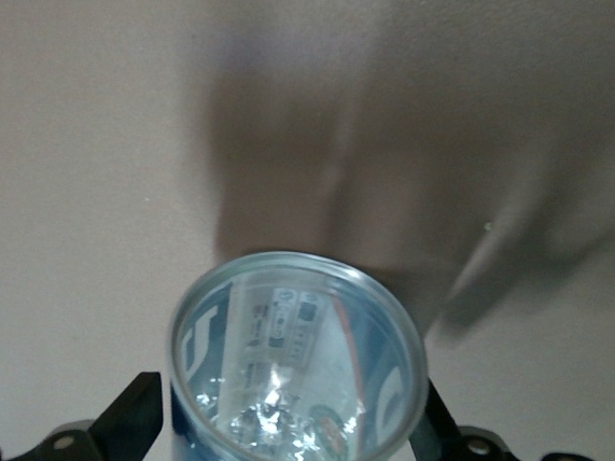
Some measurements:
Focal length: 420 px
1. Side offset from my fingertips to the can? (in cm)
0.5 cm right
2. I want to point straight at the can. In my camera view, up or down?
up
